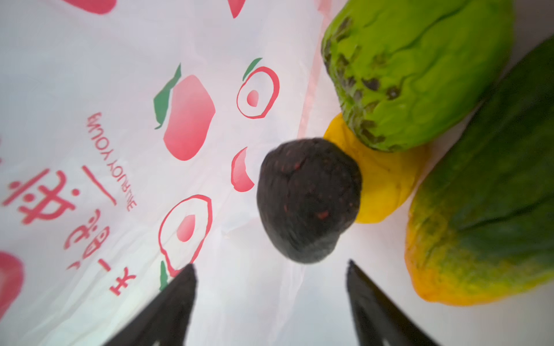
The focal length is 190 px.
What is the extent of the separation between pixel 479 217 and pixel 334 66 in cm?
8.1

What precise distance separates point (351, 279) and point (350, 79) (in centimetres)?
8.5

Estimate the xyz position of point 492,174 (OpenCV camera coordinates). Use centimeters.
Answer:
(8.4, 0.4, 7.2)

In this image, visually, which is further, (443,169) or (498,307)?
(498,307)

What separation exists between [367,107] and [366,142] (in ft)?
0.07

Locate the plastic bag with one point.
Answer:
[105, 75]

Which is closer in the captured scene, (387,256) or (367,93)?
(367,93)

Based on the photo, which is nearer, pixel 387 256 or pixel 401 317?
pixel 401 317

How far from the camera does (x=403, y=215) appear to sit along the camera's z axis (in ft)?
0.53

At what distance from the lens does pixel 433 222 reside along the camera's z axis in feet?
0.30

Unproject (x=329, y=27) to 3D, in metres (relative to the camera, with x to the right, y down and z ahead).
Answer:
(0.028, -0.059, 0.090)

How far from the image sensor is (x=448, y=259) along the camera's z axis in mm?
84

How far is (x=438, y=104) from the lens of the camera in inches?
2.81

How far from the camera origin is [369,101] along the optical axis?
80mm

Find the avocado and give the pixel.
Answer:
[308,199]

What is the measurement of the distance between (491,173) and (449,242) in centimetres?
3.1

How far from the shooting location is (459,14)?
61mm

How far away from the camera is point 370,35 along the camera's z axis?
72 mm

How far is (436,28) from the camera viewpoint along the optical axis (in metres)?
0.06
